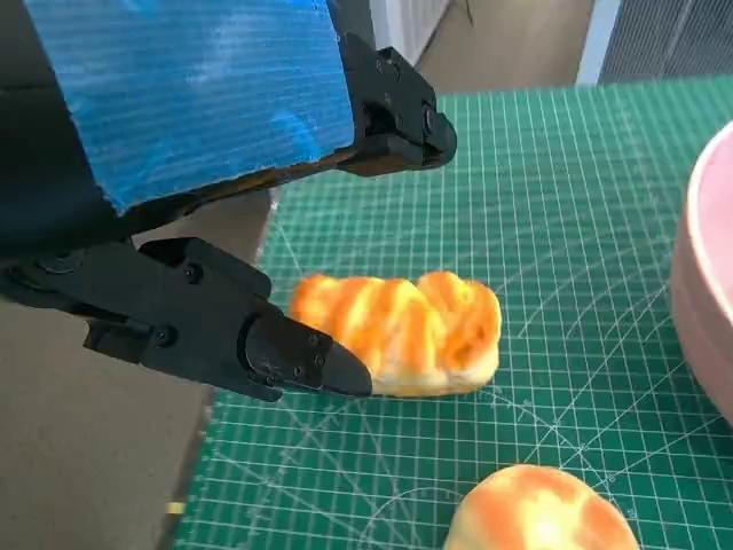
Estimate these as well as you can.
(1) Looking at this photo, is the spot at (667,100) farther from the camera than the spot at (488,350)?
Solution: yep
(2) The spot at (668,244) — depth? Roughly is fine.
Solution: approximately 266 millimetres
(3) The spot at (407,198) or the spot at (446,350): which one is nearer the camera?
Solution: the spot at (446,350)
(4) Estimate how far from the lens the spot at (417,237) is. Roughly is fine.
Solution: approximately 297 millimetres
